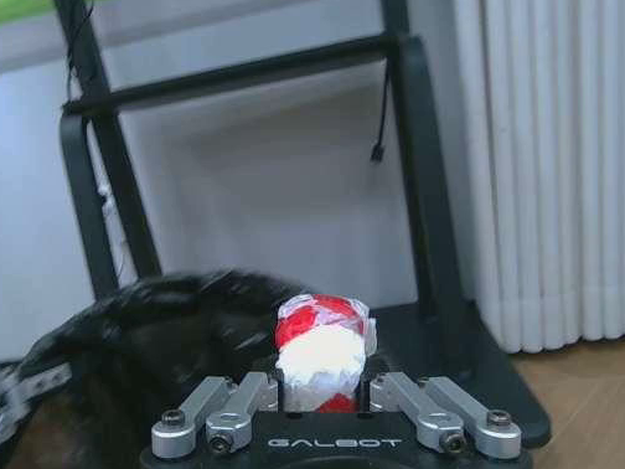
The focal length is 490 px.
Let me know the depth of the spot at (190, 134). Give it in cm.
Somewhere near 97.2 centimeters.
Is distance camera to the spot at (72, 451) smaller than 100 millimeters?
No.
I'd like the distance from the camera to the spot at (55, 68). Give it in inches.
It's about 37.5 inches away.
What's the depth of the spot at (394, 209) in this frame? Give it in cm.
It's roughly 98.8 centimeters from the lens.
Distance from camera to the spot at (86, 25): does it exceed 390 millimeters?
Yes.
